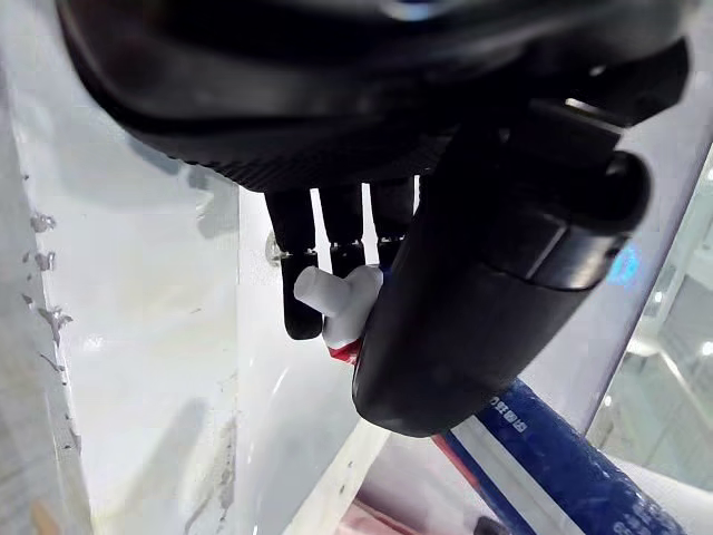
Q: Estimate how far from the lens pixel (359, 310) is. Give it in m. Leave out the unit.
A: 0.113
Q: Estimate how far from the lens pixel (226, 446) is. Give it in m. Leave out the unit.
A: 0.270
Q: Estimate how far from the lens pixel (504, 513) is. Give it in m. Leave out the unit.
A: 0.093
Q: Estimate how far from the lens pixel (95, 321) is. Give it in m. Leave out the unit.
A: 0.145
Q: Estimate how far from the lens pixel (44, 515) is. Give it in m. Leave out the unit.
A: 0.159
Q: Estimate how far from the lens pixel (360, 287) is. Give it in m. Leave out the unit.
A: 0.116
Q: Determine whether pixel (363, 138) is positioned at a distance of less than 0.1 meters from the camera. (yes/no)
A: yes
